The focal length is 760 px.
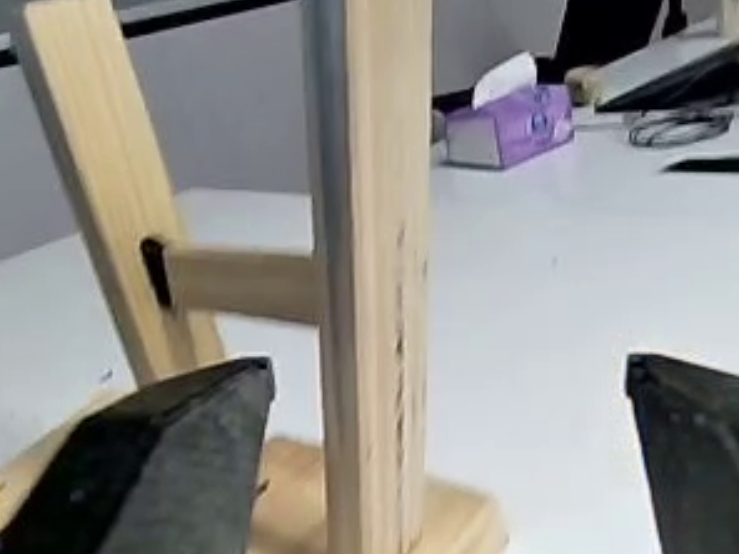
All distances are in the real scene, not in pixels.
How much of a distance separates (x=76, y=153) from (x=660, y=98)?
0.745 metres

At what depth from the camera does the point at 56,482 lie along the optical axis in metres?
0.071

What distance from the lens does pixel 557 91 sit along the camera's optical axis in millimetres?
818

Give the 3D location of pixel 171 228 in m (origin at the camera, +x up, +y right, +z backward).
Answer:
(0.019, -0.078, -0.319)

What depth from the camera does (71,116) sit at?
0.297 metres

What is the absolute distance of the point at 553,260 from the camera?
55.0 centimetres

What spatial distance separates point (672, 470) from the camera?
7.7cm

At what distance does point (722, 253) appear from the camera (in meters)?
0.490

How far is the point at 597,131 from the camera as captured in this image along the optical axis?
85.7cm

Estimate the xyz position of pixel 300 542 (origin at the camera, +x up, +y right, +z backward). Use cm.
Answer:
(-10.5, -2.7, -30.0)

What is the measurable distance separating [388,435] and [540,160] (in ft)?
2.021

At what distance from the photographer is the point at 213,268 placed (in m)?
0.286

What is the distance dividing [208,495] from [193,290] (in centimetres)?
21.8

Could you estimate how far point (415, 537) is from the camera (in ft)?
0.904

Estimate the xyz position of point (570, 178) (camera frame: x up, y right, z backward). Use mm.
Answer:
(96, 196, -728)

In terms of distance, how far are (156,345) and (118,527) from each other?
256 millimetres
